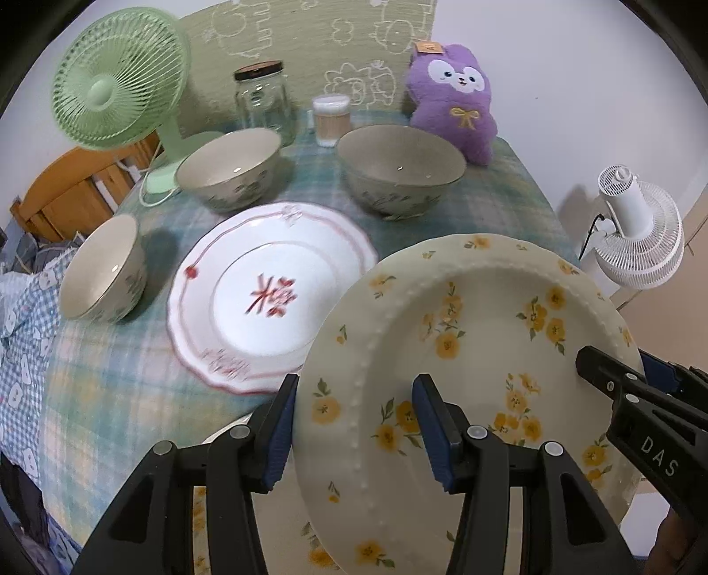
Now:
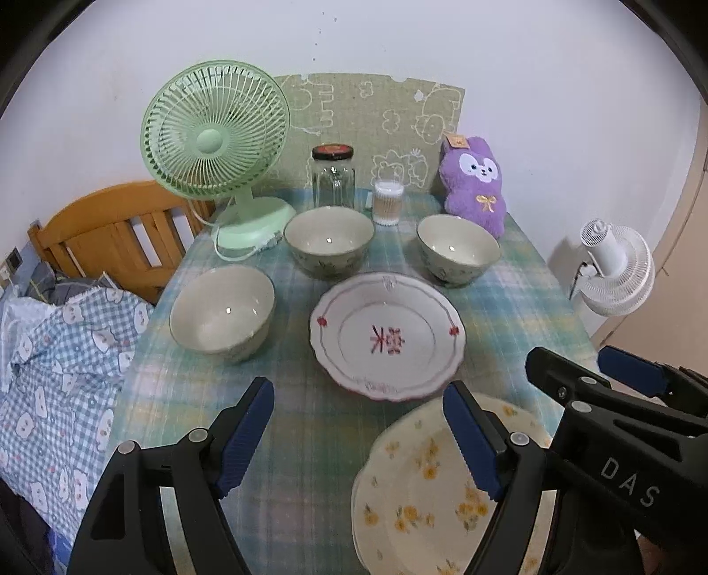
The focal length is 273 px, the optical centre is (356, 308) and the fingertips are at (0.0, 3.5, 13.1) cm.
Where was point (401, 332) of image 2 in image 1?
[294, 283]
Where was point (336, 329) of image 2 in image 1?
[211, 281]
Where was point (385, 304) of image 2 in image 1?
[282, 246]
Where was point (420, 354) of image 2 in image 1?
[312, 315]
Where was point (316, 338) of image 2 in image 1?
[176, 295]
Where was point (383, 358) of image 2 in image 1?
[258, 321]
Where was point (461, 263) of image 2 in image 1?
[393, 184]
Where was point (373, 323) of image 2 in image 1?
[262, 272]
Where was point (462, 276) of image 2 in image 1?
[396, 202]
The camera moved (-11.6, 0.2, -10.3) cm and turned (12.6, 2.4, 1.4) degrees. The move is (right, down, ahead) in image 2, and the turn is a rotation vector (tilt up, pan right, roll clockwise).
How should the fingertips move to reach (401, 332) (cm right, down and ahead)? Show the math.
Same point in image 1: (294, 283)
Lens distortion: small
Without the rotation = (294, 283) rotated by (-12.6, -2.4, -1.4) degrees = (282, 345)
Shift in x = 282 − 401 = -119 px
Pixels from centre = 282 − 356 = -74 px
Depth = (focal length × move right − pixels from centre × move ahead) / shift = (273 × (-11.6) − (-74) × (-10.3)) / (-119) = (-3166.8 − 762.2) / (-119) = -3929 / (-119) = 33.0 cm
Right of the camera = (x − centre x) × depth / focal length = (401 − 356) × 33.0 / 273 = 5.4 cm
Down from the camera = (y − centre y) × depth / focal length = (332 − 308) × 33.0 / 273 = 2.9 cm
From the fingertips = (right, down, depth) − fingertips = (5.4, 2.9, 33.0) − (0.0, 3.5, 13.1) = (5.4, -0.6, 19.9) cm
Is that point where the fingertips would close? no
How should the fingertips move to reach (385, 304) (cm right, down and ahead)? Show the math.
Same point in image 1: (282, 246)
Lens distortion: small
Without the rotation = (282, 246) rotated by (-12.6, -2.4, -1.4) degrees = (271, 309)
Shift in x = 271 − 385 = -114 px
Pixels from centre = 271 − 356 = -85 px
Depth = (focal length × move right − pixels from centre × move ahead) / shift = (273 × (-11.6) − (-85) × (-10.3)) / (-114) = (-3166.8 − 875.5) / (-114) = -4042.3 / (-114) = 35.5 cm
Right of the camera = (x − centre x) × depth / focal length = (385 − 356) × 35.5 / 273 = 3.8 cm
Down from the camera = (y − centre y) × depth / focal length = (304 − 308) × 35.5 / 273 = -0.5 cm
From the fingertips = (right, down, depth) − fingertips = (3.8, -0.5, 35.5) − (0.0, 3.5, 13.1) = (3.8, -4.0, 22.4) cm
Is that point where the fingertips would close? no
